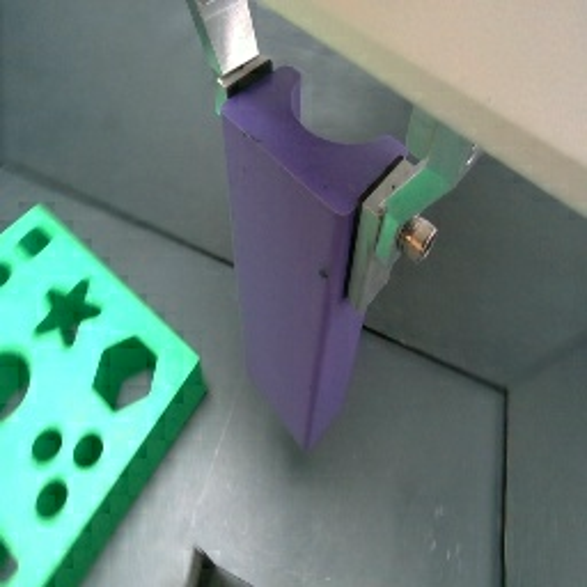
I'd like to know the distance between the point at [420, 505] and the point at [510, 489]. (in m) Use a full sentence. In the real scene, the point at [420, 505] and the point at [510, 489] are separated by 0.078 metres, point to point.
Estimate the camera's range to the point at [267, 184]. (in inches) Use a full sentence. Looking through the camera, the point at [267, 184] is about 5.3 inches away.
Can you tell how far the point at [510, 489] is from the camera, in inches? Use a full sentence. The depth of the point at [510, 489] is 12.2 inches.
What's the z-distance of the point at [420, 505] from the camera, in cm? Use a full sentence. The distance between the lens and the point at [420, 505] is 31.0 centimetres.
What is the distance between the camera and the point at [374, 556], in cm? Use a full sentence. Seen from the camera, the point at [374, 556] lies at a depth of 29.2 centimetres.
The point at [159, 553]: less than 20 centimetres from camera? No
